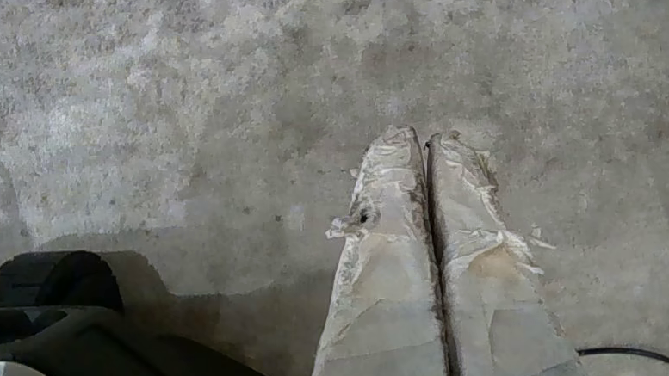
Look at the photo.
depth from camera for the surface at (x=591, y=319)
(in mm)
510 mm.

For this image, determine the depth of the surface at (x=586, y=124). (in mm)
480 mm.

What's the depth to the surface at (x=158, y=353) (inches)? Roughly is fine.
15 in.

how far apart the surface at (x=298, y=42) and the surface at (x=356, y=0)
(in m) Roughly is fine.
0.06 m.

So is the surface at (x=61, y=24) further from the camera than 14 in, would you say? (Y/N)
Y.

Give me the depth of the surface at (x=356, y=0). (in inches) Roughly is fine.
19 in.

